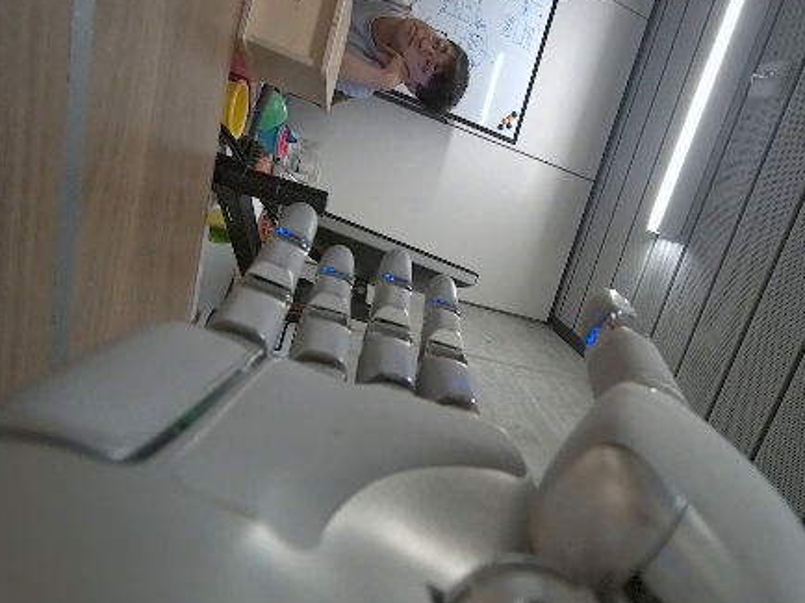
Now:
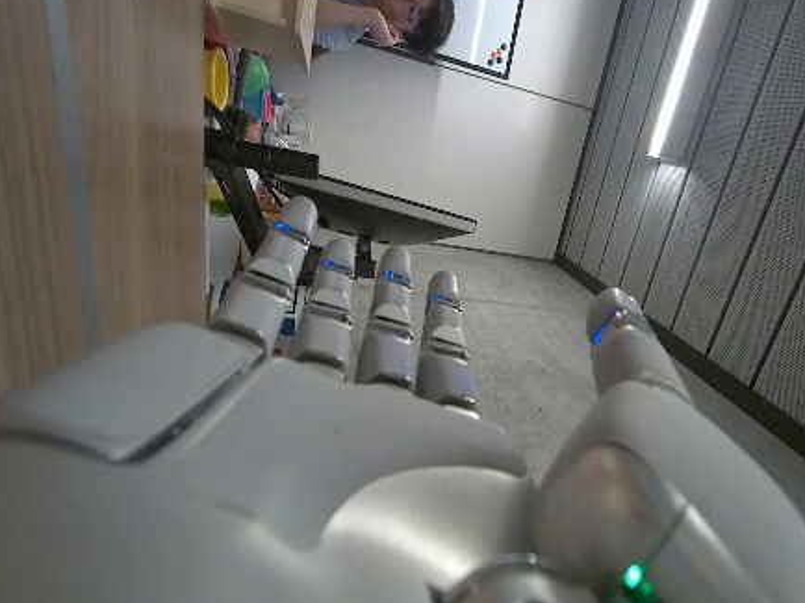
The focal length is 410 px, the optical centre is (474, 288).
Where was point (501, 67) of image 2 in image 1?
[510, 133]
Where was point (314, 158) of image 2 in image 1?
[323, 194]
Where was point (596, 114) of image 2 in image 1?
[597, 186]
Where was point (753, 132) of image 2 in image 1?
[750, 217]
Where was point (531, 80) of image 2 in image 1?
[537, 148]
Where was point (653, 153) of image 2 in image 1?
[652, 226]
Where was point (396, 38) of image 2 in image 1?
[410, 91]
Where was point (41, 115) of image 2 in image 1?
[45, 113]
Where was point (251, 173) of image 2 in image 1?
[256, 203]
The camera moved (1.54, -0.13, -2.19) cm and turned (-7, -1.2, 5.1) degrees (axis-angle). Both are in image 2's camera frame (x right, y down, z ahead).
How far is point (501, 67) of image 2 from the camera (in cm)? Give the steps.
In image 1: (510, 133)
Lens distortion: small, but non-square pixels can throw off triangulation
Depth ≈ 200.0 cm
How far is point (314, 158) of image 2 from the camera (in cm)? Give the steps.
In image 1: (323, 194)
Lens distortion: small, but non-square pixels can throw off triangulation
Depth ≈ 60.1 cm
